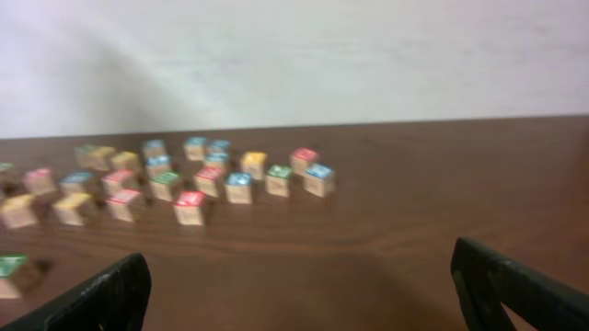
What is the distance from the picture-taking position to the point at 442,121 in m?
0.599

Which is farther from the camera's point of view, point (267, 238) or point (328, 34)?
point (328, 34)

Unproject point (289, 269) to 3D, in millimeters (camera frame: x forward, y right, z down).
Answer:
(308, -2, 109)

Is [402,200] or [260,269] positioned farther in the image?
[402,200]

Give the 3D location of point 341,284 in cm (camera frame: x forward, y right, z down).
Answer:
(28.8, 4.9, 11.7)

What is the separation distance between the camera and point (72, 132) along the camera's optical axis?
0.663 metres

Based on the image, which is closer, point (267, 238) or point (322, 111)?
point (267, 238)

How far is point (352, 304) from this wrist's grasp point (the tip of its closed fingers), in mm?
205

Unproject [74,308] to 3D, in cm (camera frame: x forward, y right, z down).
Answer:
(6.4, -4.7, 3.1)

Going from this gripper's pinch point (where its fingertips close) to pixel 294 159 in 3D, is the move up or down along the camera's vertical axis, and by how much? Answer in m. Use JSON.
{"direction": "up", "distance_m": 0.042}

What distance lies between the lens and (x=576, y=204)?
36.3cm

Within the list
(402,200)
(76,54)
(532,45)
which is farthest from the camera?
(76,54)

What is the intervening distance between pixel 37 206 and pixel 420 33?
2.171ft

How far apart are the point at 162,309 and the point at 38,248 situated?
205 millimetres

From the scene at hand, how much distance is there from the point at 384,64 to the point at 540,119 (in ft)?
1.089

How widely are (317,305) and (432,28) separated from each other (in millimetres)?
502

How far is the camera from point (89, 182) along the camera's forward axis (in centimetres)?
44.4

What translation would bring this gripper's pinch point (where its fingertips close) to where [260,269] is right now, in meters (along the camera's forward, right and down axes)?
(0.215, -0.032, 0.075)

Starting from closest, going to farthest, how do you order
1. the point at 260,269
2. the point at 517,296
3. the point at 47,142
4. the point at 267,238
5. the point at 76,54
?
the point at 517,296
the point at 260,269
the point at 267,238
the point at 76,54
the point at 47,142

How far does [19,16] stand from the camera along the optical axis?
1.787 ft

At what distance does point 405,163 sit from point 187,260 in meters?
0.346

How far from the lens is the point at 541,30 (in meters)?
0.520

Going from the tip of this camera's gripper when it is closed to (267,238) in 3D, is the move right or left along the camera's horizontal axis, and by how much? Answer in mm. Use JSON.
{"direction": "left", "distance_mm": 28}

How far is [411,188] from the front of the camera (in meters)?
0.415

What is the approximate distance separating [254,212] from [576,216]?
38.5 centimetres

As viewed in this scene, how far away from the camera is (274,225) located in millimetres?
368

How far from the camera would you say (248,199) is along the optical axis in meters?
0.404
